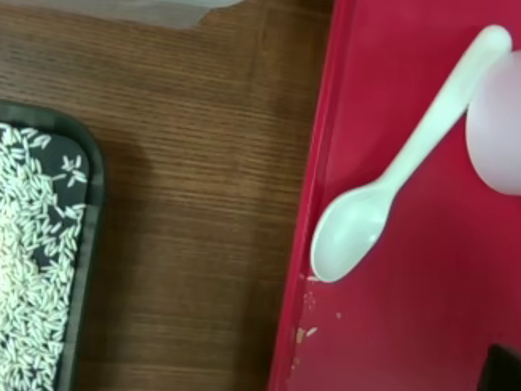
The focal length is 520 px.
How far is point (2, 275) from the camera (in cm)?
23.6
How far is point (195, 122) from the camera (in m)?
0.250
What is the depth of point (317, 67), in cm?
25.9
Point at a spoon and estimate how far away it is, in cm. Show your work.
Pixel: (351, 224)
Edges: (316, 274), (492, 26)
Size in pixels = sqrt((492 - 316)**2 + (274 - 26)**2) = 304 px
True size ~ 15.6 cm
Depth = focal length * true size / size in pixels = 520 * 15.6 / 304 = 26.7 cm
